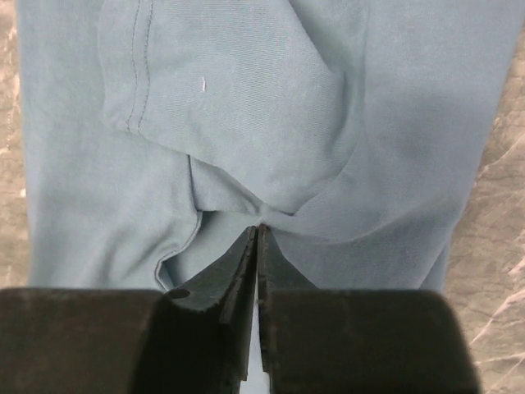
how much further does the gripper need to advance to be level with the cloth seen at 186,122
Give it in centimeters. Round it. 4 centimeters.
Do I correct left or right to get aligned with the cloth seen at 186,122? Left.
